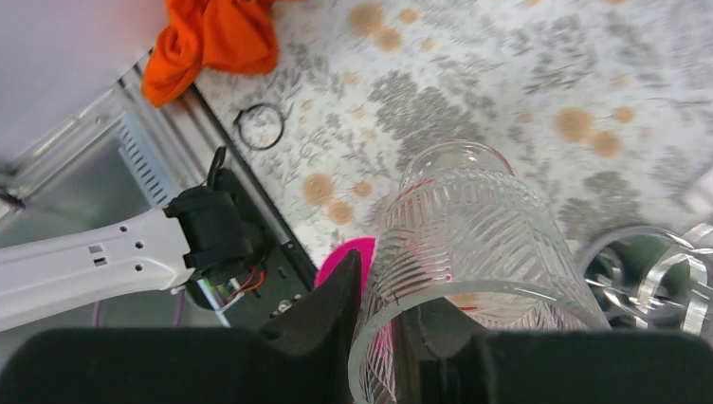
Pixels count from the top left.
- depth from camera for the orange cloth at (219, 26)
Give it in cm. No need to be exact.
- Estimated at 51 centimetres.
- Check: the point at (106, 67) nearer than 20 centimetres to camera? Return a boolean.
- False
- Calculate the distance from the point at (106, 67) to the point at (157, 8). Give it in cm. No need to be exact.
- I get 11 centimetres.
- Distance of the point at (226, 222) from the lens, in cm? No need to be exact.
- Somewhere near 39 centimetres.
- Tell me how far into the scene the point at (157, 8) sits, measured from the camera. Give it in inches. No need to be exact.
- I'd estimate 21 inches.
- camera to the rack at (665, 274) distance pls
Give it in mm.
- I'd estimate 410 millimetres.
